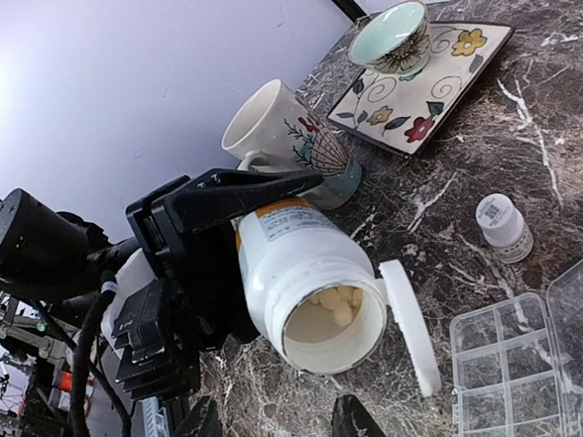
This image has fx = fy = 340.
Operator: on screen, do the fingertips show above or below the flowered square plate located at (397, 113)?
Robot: below
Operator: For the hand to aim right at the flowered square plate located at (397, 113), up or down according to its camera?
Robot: up
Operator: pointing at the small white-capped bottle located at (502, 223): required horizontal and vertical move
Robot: right by 13.2 centimeters, up by 2.2 centimeters
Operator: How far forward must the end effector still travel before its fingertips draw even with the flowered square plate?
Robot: 32.6 centimeters
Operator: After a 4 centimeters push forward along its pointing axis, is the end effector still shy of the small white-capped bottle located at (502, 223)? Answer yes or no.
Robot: yes
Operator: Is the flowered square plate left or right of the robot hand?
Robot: right
